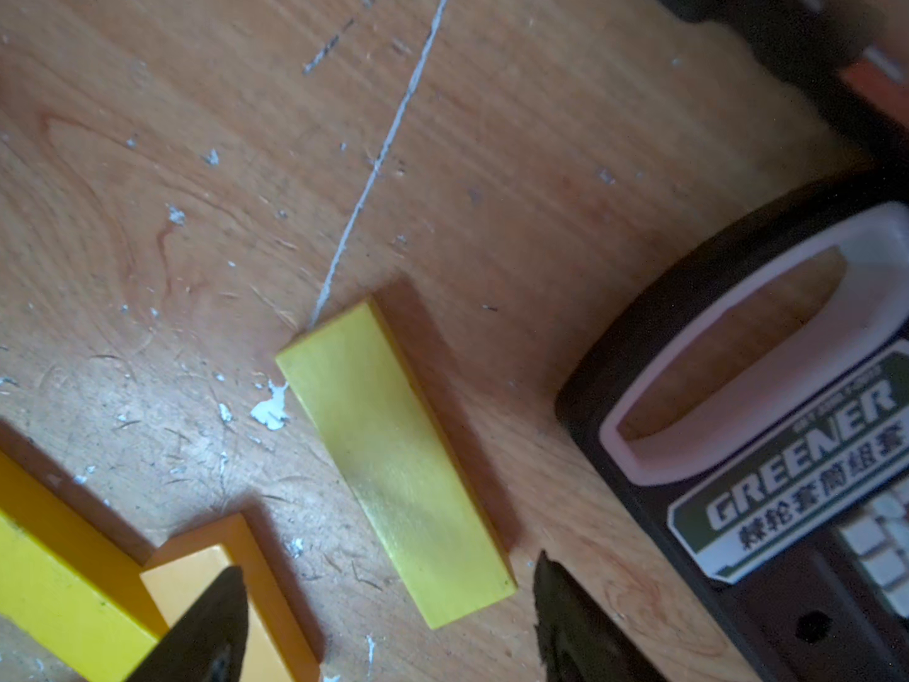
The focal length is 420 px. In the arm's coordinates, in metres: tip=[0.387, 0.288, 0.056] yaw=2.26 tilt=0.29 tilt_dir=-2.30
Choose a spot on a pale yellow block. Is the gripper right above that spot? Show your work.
Pale yellow block: pixel (390, 461)
Where the gripper would land: (399, 527)
Gap right in the picture ~ -0.003 m
Gap up in the picture ~ 0.019 m
Picture right, in the arm's axes = (cos(yaw), sin(yaw)) = (cos(2.26), sin(2.26)) = (-0.636, 0.772)
Picture up, in the arm's axes = (-sin(yaw), cos(yaw)) = (-0.772, -0.636)
Move = gap right * picture right + gap up * picture up = -0.003 * (-0.636, 0.772) + 0.019 * (-0.772, -0.636) = (-0.013, -0.014) m
New position = tip + move = (0.387, 0.288) + (-0.013, -0.014) = (0.374, 0.274) m
Distance to move = sqrt((-0.013)**2 + (-0.014)**2) = 0.019 m
Lined up (within 0.02 m)? 0.019 < 0.02, so yes
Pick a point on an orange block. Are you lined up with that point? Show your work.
Orange block: pixel (273, 637)
Where the gripper would land: (399, 527)
Gap right in the picture ~ -0.037 m
Gap up in the picture ~ -0.036 m
Picture right, in the arm's axes = (cos(yaw), sin(yaw)) = (cos(2.26), sin(2.26)) = (-0.636, 0.772)
Picture up, in the arm's axes = (-sin(yaw), cos(yaw)) = (-0.772, -0.636)
Move = gap right * picture right + gap up * picture up = -0.037 * (-0.636, 0.772) + (-0.036) * (-0.772, -0.636) = (0.051, -0.006) m
New position = tip + move = (0.387, 0.288) + (0.051, -0.006) = (0.438, 0.282) m
Distance to move = sqrt(0.051**2 + (-0.006)**2) = 0.051 m
Lined up (within 0.02 m)? 0.051 >= 0.02, so no
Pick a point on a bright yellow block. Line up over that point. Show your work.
Bright yellow block: pixel (15, 552)
Where the gripper would land: (399, 527)
Gap right in the picture ~ -0.115 m
Gap up in the picture ~ -0.013 m
Picture right, in the arm's axes = (cos(yaw), sin(yaw)) = (cos(2.26), sin(2.26)) = (-0.636, 0.772)
Picture up, in the arm's axes = (-sin(yaw), cos(yaw)) = (-0.772, -0.636)
Move = gap right * picture right + gap up * picture up = -0.115 * (-0.636, 0.772) + (-0.013) * (-0.772, -0.636) = (0.083, -0.081) m
New position = tip + move = (0.387, 0.288) + (0.083, -0.081) = (0.470, 0.207) m
Distance to move = sqrt(0.083**2 + (-0.081)**2) = 0.116 m
Lined up before the move (within 0.02 m)? 0.116 >= 0.02, so no
